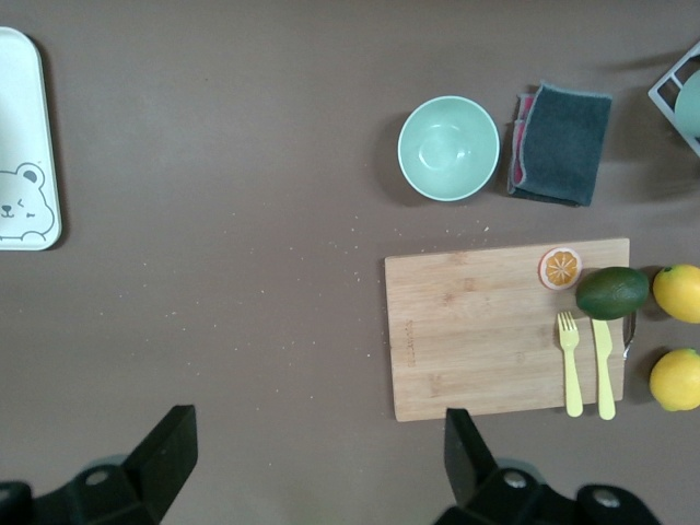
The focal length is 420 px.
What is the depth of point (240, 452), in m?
0.62
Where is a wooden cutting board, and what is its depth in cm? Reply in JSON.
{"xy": [475, 336], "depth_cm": 58.1}
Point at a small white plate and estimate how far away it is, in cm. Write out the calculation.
Location: (30, 213)
Edge pixels: (30, 42), (30, 249)
Span in the image = 249 - 42 = 207 px
Actual span ~ 25.7 cm
Distance = focal length * actual span / span in the image = 420 * 25.7 / 207 = 52.1 cm
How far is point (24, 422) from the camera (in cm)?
60.7
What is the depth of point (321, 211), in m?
0.56
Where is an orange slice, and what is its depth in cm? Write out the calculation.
Location: (560, 265)
Edge pixels: (539, 268), (581, 268)
Span in the image = 581 - 539 = 42 px
Actual span ~ 5.6 cm
Distance = focal length * actual span / span in the image = 420 * 5.6 / 42 = 56.0 cm
